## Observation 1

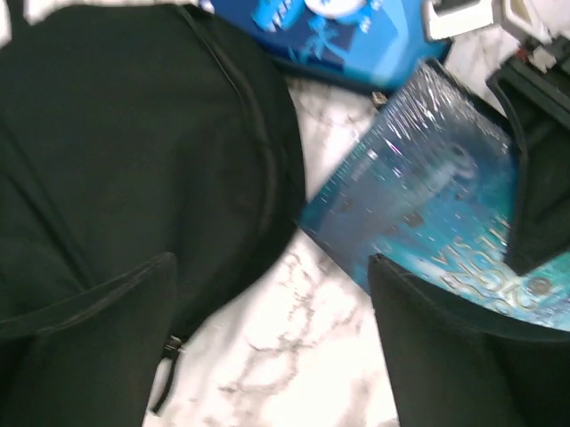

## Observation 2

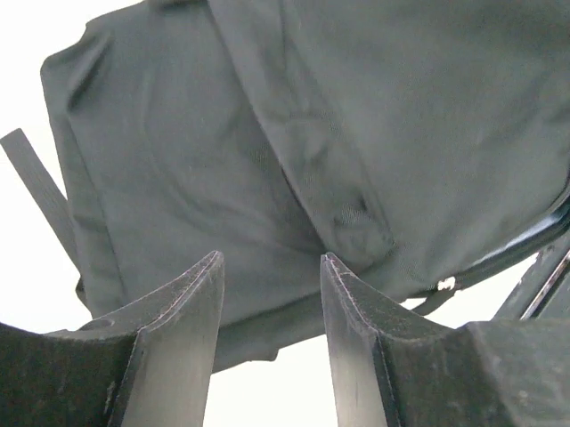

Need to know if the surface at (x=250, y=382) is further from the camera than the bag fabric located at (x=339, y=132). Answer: Yep
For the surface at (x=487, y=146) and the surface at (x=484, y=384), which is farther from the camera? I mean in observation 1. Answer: Ranking the surface at (x=487, y=146) and the surface at (x=484, y=384) by depth, the farther comes out as the surface at (x=487, y=146).
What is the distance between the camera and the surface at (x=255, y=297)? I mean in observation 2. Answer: The surface at (x=255, y=297) has a depth from the camera of 234 millimetres.
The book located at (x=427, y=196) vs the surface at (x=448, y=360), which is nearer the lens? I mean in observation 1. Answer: Measured from the camera, the closer of the book located at (x=427, y=196) and the surface at (x=448, y=360) is the surface at (x=448, y=360).
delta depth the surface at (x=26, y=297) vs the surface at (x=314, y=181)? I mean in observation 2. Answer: The camera's distance to the surface at (x=26, y=297) is greater than its distance to the surface at (x=314, y=181) by 117 millimetres.
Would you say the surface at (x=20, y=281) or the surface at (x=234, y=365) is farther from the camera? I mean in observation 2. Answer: In terms of distance to the camera, between the surface at (x=20, y=281) and the surface at (x=234, y=365) the larger belongs to the surface at (x=20, y=281).
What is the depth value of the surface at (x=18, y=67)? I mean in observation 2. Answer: The surface at (x=18, y=67) is at a depth of 348 millimetres.
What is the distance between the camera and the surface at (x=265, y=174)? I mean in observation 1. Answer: Along the camera's viewing axis, the surface at (x=265, y=174) is 263 millimetres out.
